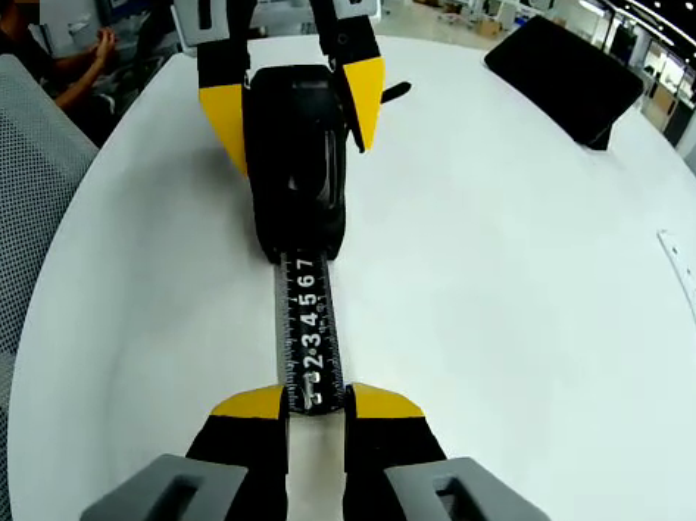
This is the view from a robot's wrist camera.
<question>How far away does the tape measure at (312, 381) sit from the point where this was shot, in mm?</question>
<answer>119</answer>
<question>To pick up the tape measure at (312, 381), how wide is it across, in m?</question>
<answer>0.023</answer>
